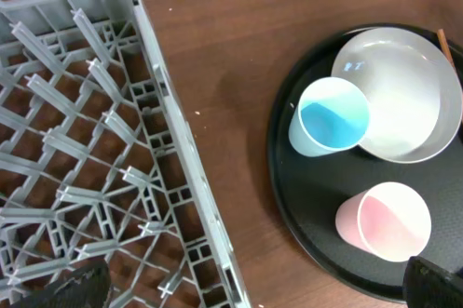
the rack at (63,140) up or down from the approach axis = down
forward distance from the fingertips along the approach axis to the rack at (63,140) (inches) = 8
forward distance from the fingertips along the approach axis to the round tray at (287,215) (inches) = 9
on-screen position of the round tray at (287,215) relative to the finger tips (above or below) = above
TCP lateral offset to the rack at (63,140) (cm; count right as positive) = -18
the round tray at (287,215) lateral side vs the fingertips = right
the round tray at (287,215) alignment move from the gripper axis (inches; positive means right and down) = 1, 5
